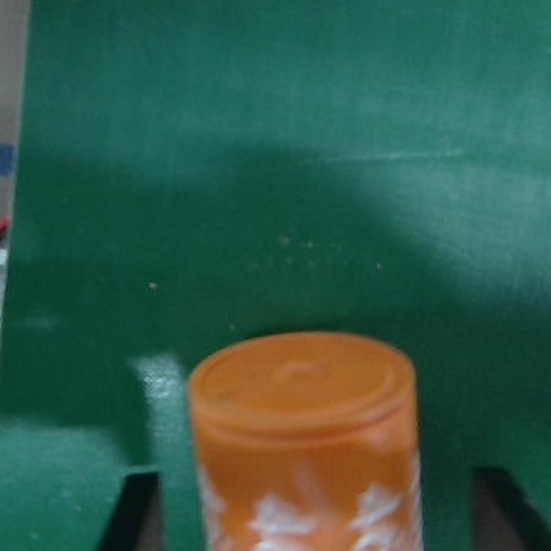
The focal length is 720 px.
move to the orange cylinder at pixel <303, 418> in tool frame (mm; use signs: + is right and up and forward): [-3, 27, -20]
